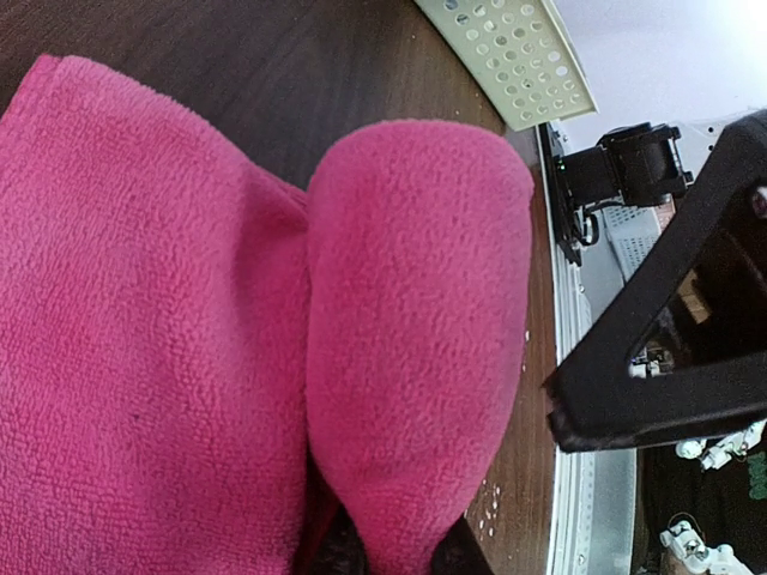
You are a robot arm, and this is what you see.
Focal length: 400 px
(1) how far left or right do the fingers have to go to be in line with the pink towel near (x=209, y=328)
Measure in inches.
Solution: 1.5 to the left
